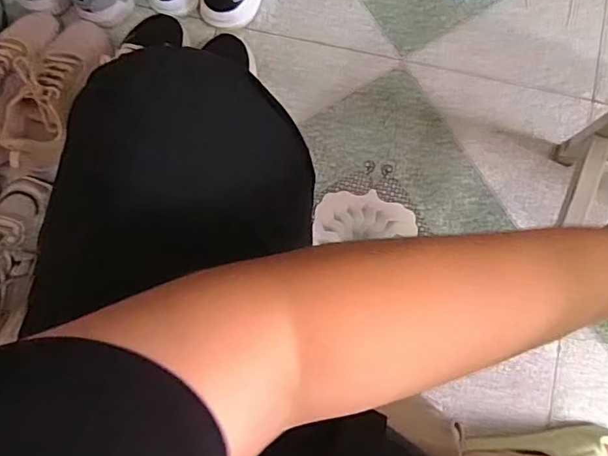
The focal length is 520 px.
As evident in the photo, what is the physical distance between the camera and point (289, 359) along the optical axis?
0.227m

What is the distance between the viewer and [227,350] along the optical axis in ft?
0.690

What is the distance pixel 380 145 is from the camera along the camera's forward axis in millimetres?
781

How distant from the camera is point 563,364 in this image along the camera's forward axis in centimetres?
71.7

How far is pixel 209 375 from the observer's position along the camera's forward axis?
7.93 inches

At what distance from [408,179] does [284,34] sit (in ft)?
1.015

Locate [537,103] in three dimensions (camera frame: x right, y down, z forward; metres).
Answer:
(0.364, -0.194, 0.766)

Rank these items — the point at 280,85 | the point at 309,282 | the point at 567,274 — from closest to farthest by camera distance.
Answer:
the point at 309,282 < the point at 567,274 < the point at 280,85

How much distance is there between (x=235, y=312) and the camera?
223 mm

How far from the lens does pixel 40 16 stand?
0.830m

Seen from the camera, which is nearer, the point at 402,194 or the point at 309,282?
the point at 309,282

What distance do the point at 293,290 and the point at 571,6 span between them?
79.9 cm

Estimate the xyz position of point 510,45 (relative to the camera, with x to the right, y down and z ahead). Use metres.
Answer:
(0.330, -0.290, 0.779)

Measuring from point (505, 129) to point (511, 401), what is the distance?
391mm

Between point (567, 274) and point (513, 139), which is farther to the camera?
point (513, 139)

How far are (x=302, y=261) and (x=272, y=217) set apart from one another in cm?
19.6

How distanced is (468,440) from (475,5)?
0.650m

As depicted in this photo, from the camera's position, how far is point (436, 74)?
0.783 m

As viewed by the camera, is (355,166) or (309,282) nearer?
(309,282)

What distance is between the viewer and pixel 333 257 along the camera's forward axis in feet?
0.813

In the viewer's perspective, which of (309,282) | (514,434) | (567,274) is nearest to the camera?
(309,282)

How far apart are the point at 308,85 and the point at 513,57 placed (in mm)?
327

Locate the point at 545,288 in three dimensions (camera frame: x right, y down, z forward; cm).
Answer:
(12.5, 3.0, 26.3)
